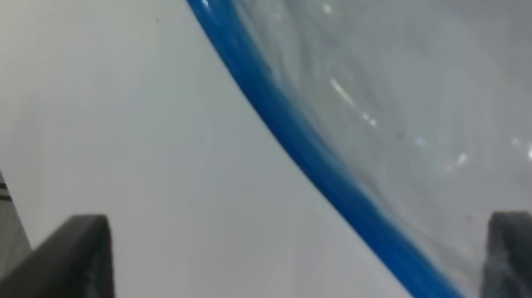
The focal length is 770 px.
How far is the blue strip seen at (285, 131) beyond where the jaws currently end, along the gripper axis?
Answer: 3.6 inches
